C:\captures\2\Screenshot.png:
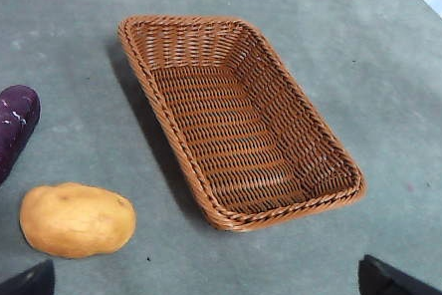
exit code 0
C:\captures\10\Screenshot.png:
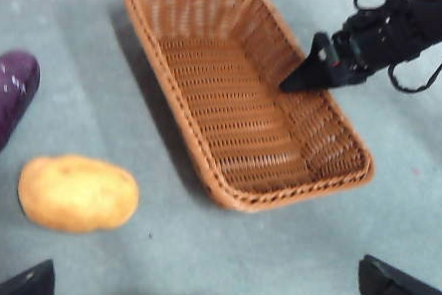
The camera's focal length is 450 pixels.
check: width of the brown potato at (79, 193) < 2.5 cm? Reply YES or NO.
NO
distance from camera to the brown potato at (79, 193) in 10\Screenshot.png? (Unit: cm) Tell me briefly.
It's 34.1 cm away.
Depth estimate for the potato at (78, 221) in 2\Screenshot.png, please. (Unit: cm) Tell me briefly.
It's roughly 35.4 cm from the lens.
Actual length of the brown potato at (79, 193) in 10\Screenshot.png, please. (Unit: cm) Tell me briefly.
9.2 cm end to end.
